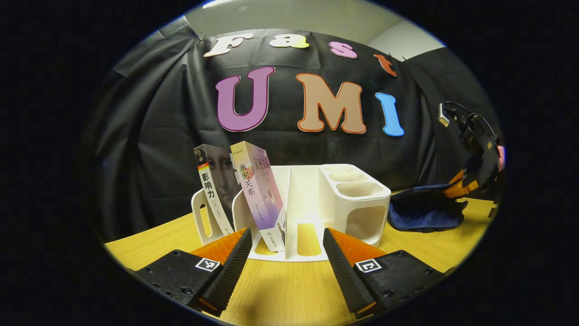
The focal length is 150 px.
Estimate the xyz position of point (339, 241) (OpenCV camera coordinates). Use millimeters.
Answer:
(46, 77, 109)

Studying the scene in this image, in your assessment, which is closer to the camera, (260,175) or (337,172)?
(260,175)

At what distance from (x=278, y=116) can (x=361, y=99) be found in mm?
413

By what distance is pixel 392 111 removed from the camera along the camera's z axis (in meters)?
0.59

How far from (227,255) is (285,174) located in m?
0.32

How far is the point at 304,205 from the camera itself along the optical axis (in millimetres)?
394

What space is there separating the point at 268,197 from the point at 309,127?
39.0 centimetres

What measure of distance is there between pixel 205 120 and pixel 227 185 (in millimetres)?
458

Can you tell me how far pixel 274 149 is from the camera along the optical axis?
566 mm

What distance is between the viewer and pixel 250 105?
51.2cm

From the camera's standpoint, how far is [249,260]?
19.6 cm

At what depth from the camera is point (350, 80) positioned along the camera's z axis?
1.789ft

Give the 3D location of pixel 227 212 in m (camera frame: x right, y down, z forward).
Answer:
(-0.110, 0.095, 0.230)

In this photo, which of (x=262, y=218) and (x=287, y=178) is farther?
(x=287, y=178)

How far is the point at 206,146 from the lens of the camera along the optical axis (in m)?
0.23

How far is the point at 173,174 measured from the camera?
50.4 cm

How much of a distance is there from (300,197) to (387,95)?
795 millimetres

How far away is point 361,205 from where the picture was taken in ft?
0.60

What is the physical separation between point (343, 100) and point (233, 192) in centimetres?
58.7

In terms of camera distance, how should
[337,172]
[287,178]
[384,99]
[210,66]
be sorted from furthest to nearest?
1. [384,99]
2. [210,66]
3. [287,178]
4. [337,172]

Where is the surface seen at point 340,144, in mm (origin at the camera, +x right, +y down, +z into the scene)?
(221, -102, 582)

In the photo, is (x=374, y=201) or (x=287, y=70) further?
(x=287, y=70)

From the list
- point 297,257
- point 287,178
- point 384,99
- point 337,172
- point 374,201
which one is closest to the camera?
point 374,201
